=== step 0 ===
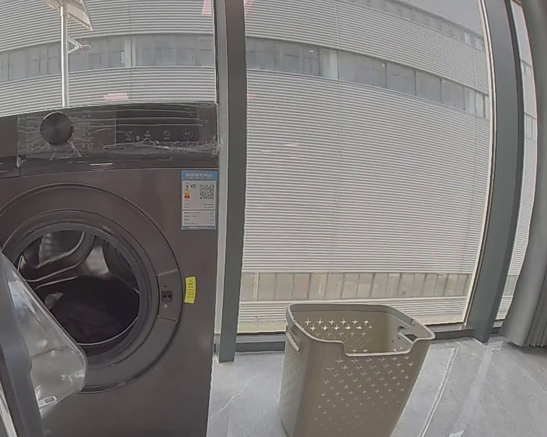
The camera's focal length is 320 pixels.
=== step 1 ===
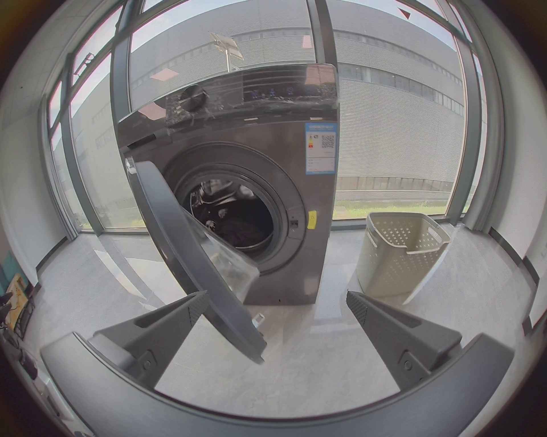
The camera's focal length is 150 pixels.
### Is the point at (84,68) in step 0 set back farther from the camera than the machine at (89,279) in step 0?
yes

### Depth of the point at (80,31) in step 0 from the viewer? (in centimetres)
103.2

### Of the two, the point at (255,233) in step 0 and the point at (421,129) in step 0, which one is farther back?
point at (421,129) in step 0

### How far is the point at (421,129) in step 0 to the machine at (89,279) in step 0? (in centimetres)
149.2

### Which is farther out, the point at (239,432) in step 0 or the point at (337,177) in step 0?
point at (337,177) in step 0

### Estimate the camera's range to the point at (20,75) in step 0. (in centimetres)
96.7

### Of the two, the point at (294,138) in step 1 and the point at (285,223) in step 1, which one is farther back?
point at (285,223) in step 1

